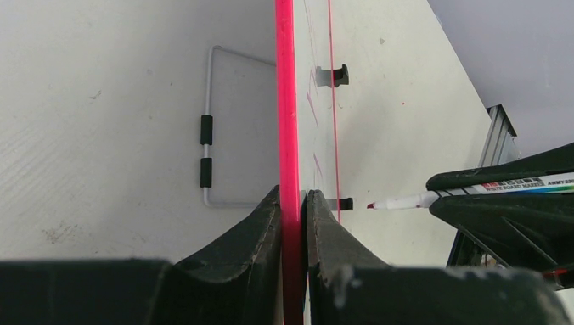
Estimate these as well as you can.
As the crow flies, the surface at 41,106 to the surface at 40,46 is 4.3 cm.
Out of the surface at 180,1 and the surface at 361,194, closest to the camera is the surface at 180,1.
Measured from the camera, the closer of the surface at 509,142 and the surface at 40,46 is the surface at 40,46.
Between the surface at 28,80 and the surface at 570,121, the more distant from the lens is the surface at 570,121.
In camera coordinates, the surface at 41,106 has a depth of 26.1 cm.
